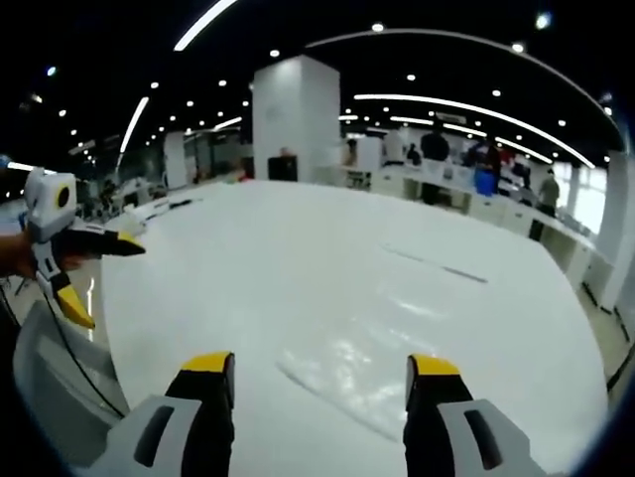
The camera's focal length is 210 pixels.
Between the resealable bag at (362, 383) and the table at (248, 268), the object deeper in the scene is the table.
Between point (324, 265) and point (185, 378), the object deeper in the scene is point (324, 265).
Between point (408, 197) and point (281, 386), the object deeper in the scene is point (408, 197).
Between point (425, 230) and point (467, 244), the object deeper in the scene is point (425, 230).
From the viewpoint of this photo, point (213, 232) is 61.5cm away.
